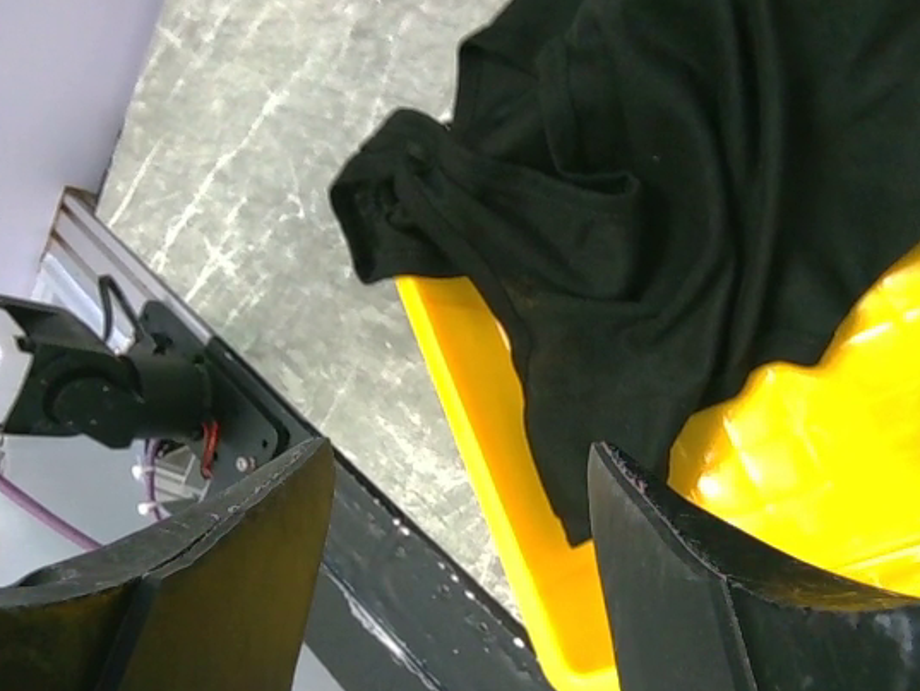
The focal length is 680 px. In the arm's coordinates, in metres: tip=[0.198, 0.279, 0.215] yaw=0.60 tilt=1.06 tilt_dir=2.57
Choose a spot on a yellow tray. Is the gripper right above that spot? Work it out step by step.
Yellow tray: at (866, 462)
Going straight down, the gripper lands at: (714, 434)
Error right in the picture: about 0.062 m
Error up in the picture: about -0.010 m
Picture right, in the arm's axes = (cos(yaw), sin(yaw)) = (cos(0.60), sin(0.60)) = (0.825, 0.565)
Picture up, in the arm's axes = (-sin(yaw), cos(yaw)) = (-0.565, 0.825)
Move = error right * picture right + error up * picture up = 0.062 * (0.825, 0.565) + (-0.010) * (-0.565, 0.825) = (0.057, 0.027) m
Goal = tip + move = (0.198, 0.279) + (0.057, 0.027) = (0.255, 0.306) m
Distance to move = sqrt(0.057^2 + 0.027^2) = 0.063 m
Lined up (within 0.02 m)? 0.063 >= 0.02, so no
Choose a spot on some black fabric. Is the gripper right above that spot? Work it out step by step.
Black fabric: at (686, 158)
Going straight down, the gripper lands at: (714, 434)
Error right in the picture: about 0.004 m
Error up in the picture: about 0.115 m
Picture right, in the arm's axes = (cos(yaw), sin(yaw)) = (cos(0.60), sin(0.60)) = (0.825, 0.565)
Picture up, in the arm's axes = (-sin(yaw), cos(yaw)) = (-0.565, 0.825)
Move = error right * picture right + error up * picture up = 0.004 * (0.825, 0.565) + 0.115 * (-0.565, 0.825) = (-0.062, 0.097) m
Goal = tip + move = (0.198, 0.279) + (-0.062, 0.097) = (0.136, 0.376) m
Distance to move = sqrt((-0.062)^2 + 0.097^2) = 0.115 m
Lined up (within 0.02 m)? 0.115 >= 0.02, so no
